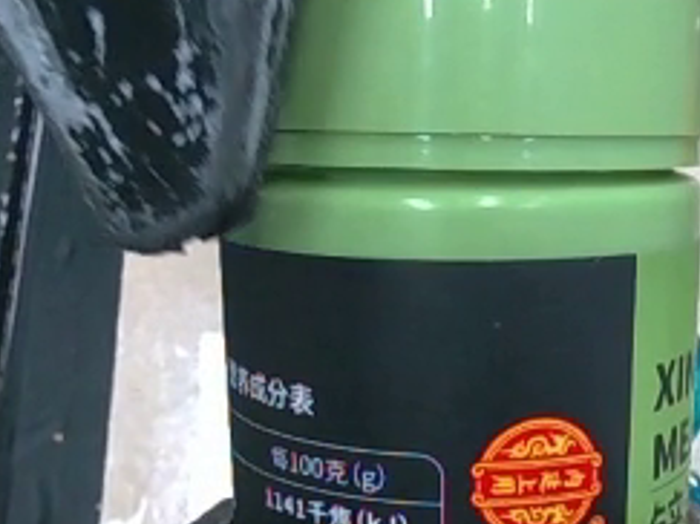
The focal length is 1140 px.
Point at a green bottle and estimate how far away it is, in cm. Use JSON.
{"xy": [396, 401], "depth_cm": 9.9}
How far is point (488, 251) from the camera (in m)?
0.096
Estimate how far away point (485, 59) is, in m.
0.092
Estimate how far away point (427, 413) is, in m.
0.099
